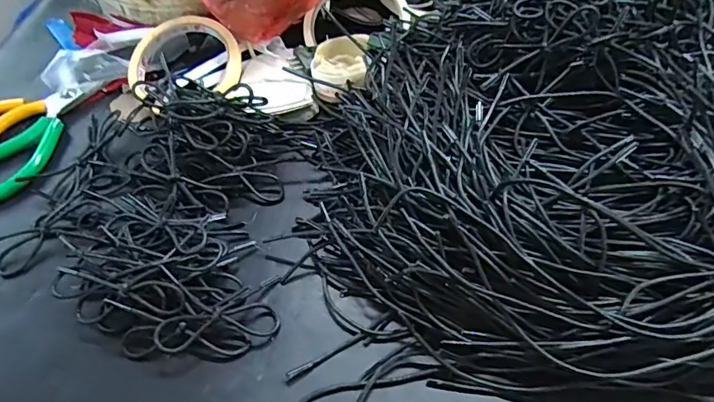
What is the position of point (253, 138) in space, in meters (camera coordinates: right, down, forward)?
(-0.076, -0.046, 0.373)

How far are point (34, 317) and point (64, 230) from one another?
0.199 ft

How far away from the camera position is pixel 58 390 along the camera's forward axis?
28.8 cm

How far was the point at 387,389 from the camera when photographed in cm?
28.2

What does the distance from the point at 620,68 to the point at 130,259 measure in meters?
0.35

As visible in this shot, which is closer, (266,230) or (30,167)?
(266,230)

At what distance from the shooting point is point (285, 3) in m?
0.42

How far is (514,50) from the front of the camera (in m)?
0.36

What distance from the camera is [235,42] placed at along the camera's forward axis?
0.42 m

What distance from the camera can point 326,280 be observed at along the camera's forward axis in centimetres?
32.0

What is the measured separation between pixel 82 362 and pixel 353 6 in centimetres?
36.5

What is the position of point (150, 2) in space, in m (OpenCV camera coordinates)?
(-0.178, -0.171, 0.436)

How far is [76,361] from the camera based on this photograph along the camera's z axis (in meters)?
0.30

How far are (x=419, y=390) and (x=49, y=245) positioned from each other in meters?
0.26

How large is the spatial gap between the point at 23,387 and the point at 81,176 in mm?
152

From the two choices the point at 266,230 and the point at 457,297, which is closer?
the point at 457,297

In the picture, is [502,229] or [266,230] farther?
[266,230]

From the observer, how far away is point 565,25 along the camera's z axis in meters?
0.33

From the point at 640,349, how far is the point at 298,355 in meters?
0.18

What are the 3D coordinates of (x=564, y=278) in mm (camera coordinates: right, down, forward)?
(114, 43, 277)

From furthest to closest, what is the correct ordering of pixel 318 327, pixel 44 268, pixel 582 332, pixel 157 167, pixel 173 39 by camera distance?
1. pixel 173 39
2. pixel 157 167
3. pixel 44 268
4. pixel 318 327
5. pixel 582 332

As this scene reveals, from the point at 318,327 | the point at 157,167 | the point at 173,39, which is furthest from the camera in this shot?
the point at 173,39

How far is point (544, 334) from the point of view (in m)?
0.27
